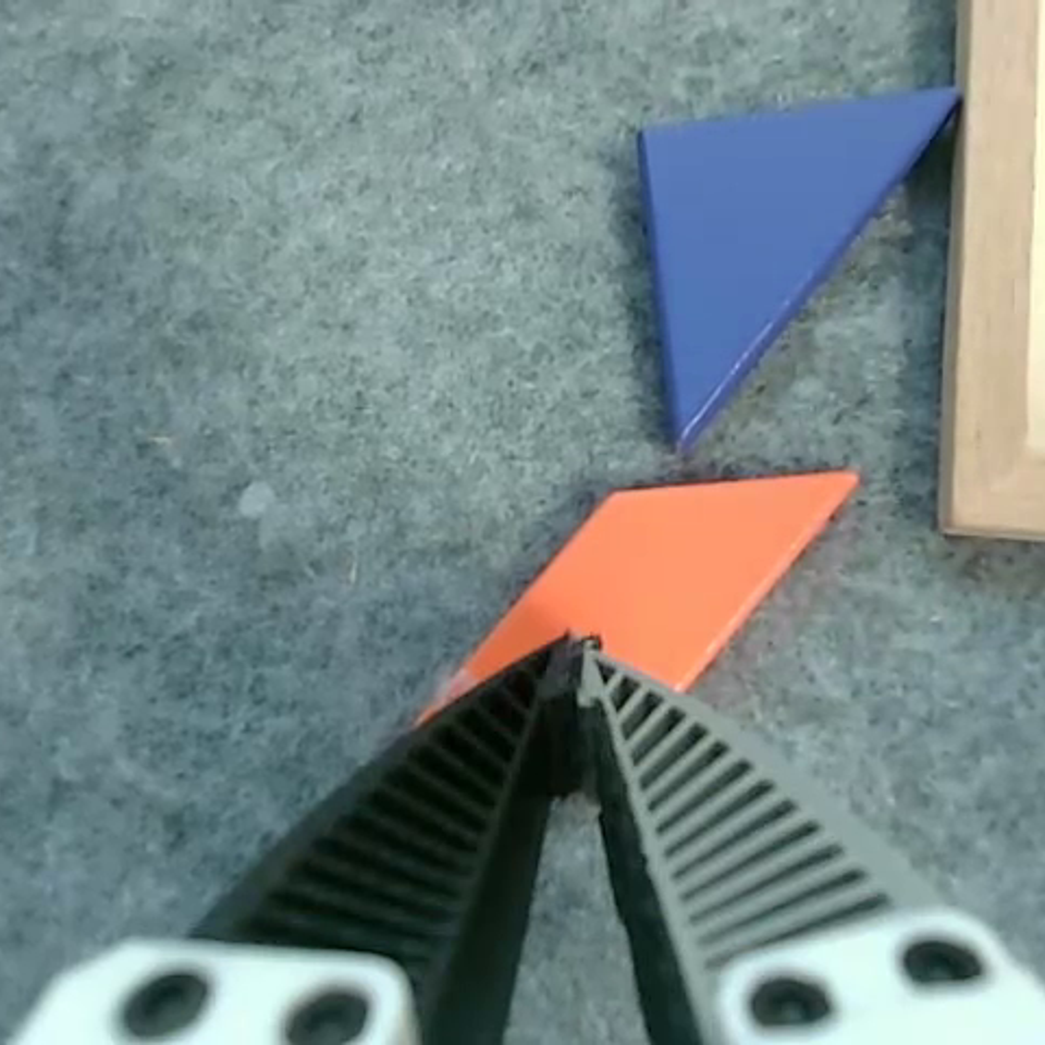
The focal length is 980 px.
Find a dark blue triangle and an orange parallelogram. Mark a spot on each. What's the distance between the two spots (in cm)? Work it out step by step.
Dark blue triangle: pixel (754, 218), depth ~ 13.9 cm
Orange parallelogram: pixel (667, 575), depth ~ 13.1 cm
Offset across the image ~ 5.2 cm
Depth offset = 13.9 - 13.1 = 0.8 cm
Distance = sqrt(offset across the image**2 + depth offset**2) = sqrt(5.2**2 + 0.8**2) = 5.3 cm
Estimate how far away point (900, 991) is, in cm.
7.1
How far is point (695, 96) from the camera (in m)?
0.152
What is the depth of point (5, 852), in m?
0.144
